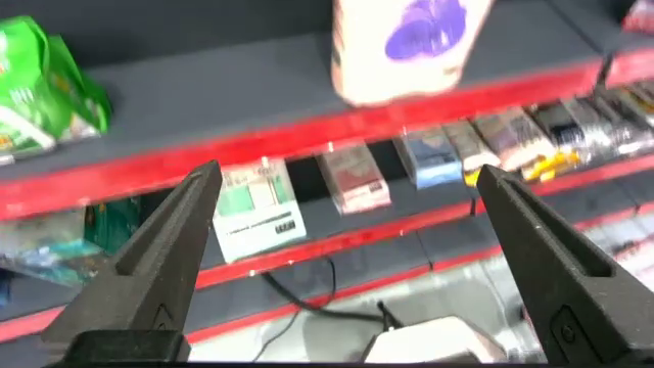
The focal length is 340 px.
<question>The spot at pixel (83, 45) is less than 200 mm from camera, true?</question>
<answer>No</answer>
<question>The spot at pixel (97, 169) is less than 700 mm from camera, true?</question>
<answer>Yes</answer>
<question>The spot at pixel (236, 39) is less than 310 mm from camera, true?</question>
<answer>No</answer>
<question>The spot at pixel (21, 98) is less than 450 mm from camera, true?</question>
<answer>Yes</answer>
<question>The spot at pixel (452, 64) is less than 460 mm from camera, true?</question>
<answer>Yes</answer>
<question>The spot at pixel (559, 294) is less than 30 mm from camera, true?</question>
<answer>No</answer>
